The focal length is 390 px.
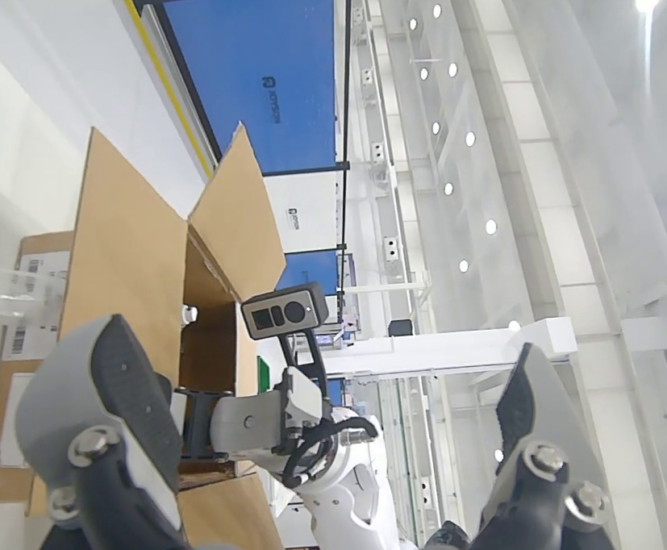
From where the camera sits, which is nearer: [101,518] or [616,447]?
[101,518]

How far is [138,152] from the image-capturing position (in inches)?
80.21

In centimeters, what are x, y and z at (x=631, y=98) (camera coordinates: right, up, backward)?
(327.8, 195.3, -437.3)

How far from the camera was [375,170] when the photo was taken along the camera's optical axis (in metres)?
7.110

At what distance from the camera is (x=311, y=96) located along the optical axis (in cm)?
275.9

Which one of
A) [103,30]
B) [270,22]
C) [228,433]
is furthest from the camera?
[270,22]

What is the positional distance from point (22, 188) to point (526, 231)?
619.6 centimetres

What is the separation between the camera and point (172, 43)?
235.9cm

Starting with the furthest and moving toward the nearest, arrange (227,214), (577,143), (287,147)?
(577,143)
(287,147)
(227,214)

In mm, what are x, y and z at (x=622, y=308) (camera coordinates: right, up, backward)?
(3564, -409, -4711)

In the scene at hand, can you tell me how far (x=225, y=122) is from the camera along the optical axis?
2.877m

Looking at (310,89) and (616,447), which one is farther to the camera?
(616,447)

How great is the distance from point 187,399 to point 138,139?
2142mm

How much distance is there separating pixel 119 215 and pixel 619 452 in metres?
5.718

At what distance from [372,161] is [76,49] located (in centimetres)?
586.3

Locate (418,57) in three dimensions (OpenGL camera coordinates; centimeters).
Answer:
(155.8, 397.6, -754.8)

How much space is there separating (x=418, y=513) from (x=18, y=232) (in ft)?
22.906

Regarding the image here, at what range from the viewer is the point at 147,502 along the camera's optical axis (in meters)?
0.068

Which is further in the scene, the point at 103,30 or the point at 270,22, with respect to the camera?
the point at 270,22

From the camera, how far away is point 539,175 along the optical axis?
5.364 metres

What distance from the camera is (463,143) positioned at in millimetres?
6803

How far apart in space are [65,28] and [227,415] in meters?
1.871

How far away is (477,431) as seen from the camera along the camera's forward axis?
20.350 feet
